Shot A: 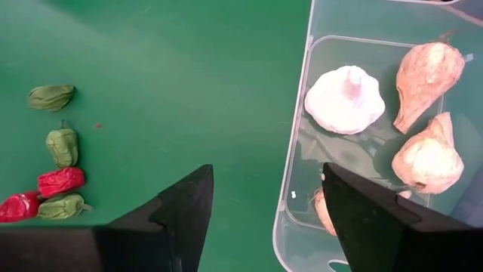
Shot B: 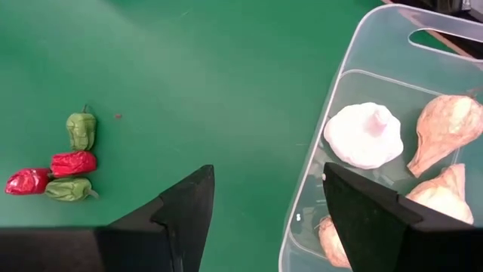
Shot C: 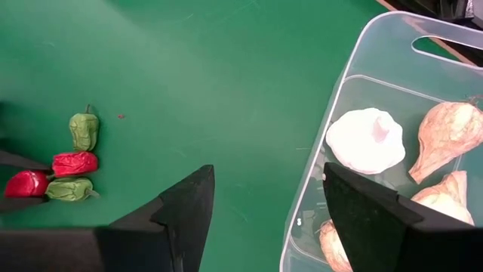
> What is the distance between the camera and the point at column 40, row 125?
The camera is 25.7 cm from the point at column 40, row 125.
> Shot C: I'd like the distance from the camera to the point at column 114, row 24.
That's 26.6 cm.
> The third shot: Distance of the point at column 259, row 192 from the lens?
I'd estimate 22.1 cm.
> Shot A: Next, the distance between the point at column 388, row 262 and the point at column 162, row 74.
Looks like 23.0 cm.
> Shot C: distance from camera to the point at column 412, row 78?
Close to 20.9 cm.
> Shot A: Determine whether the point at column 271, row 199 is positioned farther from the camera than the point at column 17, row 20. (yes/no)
No
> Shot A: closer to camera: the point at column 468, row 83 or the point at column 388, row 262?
I'd say the point at column 388, row 262.
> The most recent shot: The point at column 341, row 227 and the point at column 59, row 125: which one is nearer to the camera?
The point at column 341, row 227 is the nearer one.
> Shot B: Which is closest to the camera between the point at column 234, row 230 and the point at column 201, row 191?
That's the point at column 201, row 191.
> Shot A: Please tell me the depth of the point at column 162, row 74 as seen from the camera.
About 24.0 cm from the camera.
